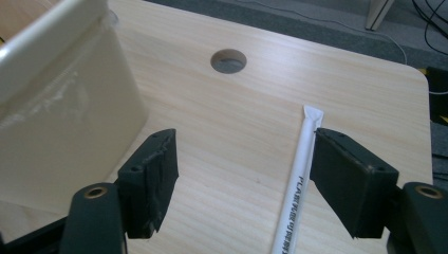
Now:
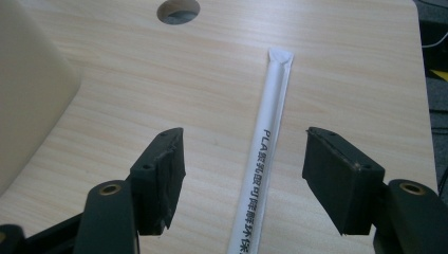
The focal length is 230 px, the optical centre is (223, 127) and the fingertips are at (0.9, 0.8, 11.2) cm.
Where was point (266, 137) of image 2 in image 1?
[300, 182]
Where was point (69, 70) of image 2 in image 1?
[142, 103]
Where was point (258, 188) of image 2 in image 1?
[293, 224]
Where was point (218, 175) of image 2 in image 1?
[259, 208]
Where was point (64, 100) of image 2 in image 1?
[137, 129]
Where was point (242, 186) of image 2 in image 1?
[279, 220]
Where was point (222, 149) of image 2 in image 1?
[263, 187]
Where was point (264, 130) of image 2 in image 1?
[299, 177]
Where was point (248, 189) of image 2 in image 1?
[285, 223]
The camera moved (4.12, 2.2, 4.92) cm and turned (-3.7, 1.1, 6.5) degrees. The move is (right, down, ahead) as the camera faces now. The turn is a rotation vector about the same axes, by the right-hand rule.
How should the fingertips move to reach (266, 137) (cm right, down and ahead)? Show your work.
Match in image 1: (300, 182)
Lens distortion: small
Corrected for the turn = (300, 182) rotated by (3.7, -1.1, -6.5) degrees = (299, 158)
Shift in x = 299 − 266 = 33 px
Pixels from centre = 299 − 223 = 76 px
Depth = (focal length × move right − pixels from centre × move ahead) ÷ shift = (230 × 4.12 − 76 × 4.92) ÷ 33 = (947.6 − 373.92) ÷ 33 = 573.68 ÷ 33 = 17.4 cm
Right of the camera = (x − centre x) × depth ÷ focal length = (266 − 223) × 17.4 ÷ 230 = 3.3 cm
Down from the camera = (y − centre y) × depth ÷ focal length = (137 − 127) × 17.4 ÷ 230 = 0.8 cm
From the fingertips = (right, down, depth) − fingertips = (3.3, 0.8, 17.4) − (0.9, 0.8, 11.2) = (2.4, 0.0, 6.2) cm
Between the fingers? no
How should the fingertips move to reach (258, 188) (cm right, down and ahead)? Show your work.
Match in image 1: (293, 224)
Lens distortion: small
Corrected for the turn = (293, 224) rotated by (3.7, -1.1, -6.5) degrees = (296, 199)
Shift in x = 296 − 258 = 38 px
Pixels from centre = 296 − 223 = 73 px
Depth = (focal length × move right − pixels from centre × move ahead) ÷ shift = (230 × 4.12 − 73 × 4.92) ÷ 38 = (947.6 − 359.16) ÷ 38 = 588.44 ÷ 38 = 15.5 cm
Right of the camera = (x − centre x) × depth ÷ focal length = (258 − 223) × 15.5 ÷ 230 = 2.4 cm
Down from the camera = (y − centre y) × depth ÷ focal length = (188 − 127) × 15.5 ÷ 230 = 4.1 cm
From the fingertips = (right, down, depth) − fingertips = (2.4, 4.1, 15.5) − (0.9, 0.8, 11.2) = (1.5, 3.3, 4.3) cm
Between the fingers? no
